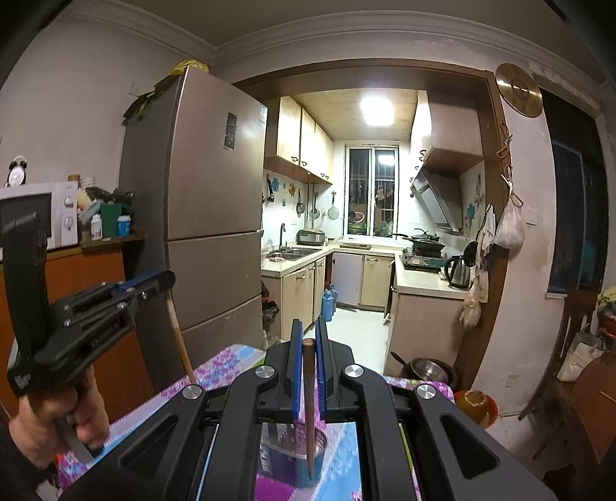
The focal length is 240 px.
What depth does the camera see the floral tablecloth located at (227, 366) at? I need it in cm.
68.4 cm
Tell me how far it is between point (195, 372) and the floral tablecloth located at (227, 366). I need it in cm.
10.9 cm
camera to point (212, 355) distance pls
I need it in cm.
94.3 cm
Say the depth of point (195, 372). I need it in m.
0.625 m
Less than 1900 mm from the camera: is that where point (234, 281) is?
yes
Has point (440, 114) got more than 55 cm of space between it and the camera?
yes
